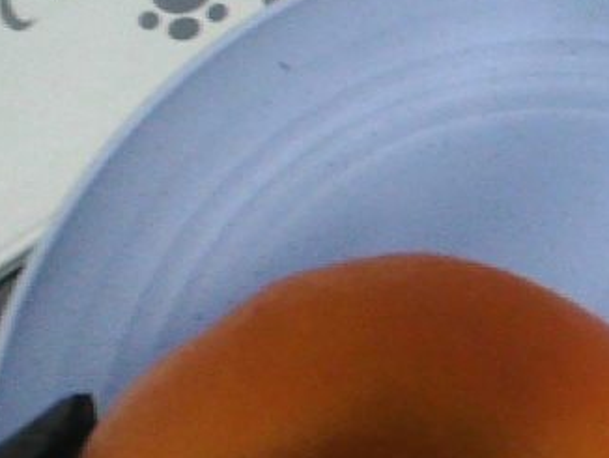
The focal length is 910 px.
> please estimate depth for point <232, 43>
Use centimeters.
approx. 19 cm
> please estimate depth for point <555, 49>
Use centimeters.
approx. 21 cm
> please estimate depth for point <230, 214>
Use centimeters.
approx. 20 cm
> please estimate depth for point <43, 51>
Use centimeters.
approx. 23 cm
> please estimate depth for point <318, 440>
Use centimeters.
approx. 8 cm
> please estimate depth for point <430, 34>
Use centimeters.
approx. 20 cm
